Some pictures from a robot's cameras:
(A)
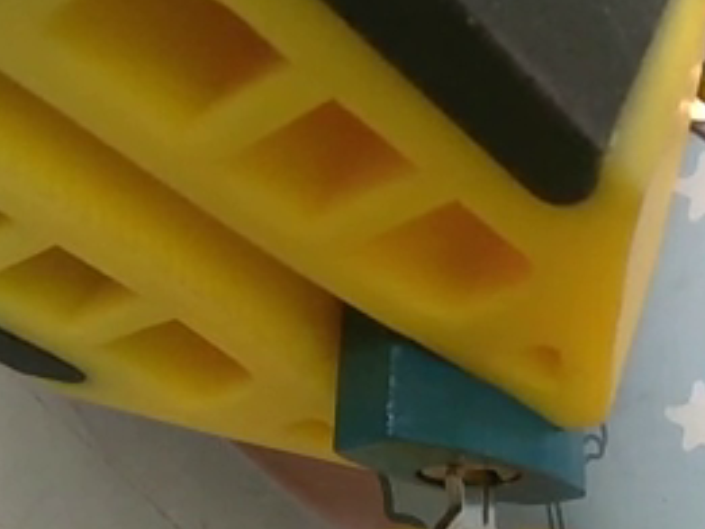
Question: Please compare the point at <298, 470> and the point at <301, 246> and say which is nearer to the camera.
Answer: the point at <301, 246>

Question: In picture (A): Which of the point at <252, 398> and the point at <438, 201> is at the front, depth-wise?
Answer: the point at <438, 201>

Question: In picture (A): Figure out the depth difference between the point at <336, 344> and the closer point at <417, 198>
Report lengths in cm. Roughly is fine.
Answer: 2 centimeters

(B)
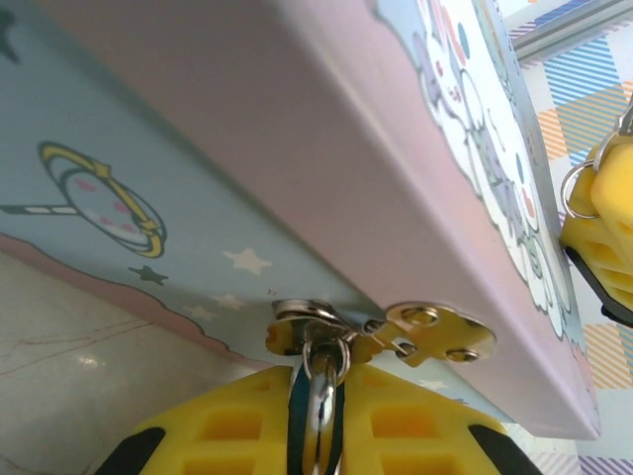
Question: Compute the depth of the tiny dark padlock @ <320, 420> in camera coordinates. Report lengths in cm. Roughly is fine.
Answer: 7 centimeters

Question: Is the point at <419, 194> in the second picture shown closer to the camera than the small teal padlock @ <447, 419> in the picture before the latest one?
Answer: yes

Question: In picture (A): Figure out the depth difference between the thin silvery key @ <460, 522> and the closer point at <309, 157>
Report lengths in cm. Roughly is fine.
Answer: 2 centimeters

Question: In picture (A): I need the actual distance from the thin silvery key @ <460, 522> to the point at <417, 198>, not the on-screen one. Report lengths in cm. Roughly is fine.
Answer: 4 centimeters

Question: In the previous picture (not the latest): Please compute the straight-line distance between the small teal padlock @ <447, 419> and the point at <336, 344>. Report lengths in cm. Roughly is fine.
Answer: 1 centimeter

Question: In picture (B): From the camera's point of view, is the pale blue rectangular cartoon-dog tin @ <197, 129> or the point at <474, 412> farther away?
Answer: the point at <474, 412>

